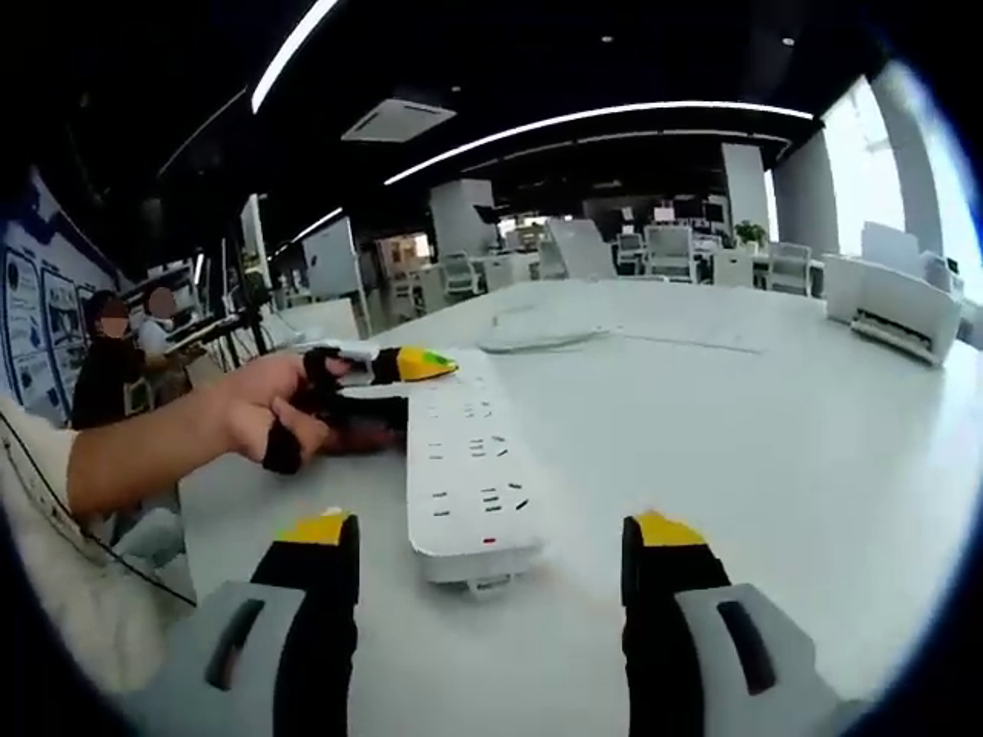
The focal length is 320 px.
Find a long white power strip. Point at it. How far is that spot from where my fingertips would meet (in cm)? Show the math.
Where the fingertips would meet: at (517, 505), depth ≈ 12.8 cm
Long white power strip: at (472, 479), depth ≈ 14.2 cm
Forward = object depth − fingertip depth = 14.2 − 12.8 = 1.4 cm
Right of the fingertips ≈ -1.9 cm
Down from the fingertips ≈ -0.7 cm
Total distance = √(forward² + right² + down²) = √(1.4² + (-1.9)² + (-0.7)²) = 2.5 cm
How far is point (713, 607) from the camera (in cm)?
4.7
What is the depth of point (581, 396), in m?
0.316
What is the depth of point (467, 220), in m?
5.758
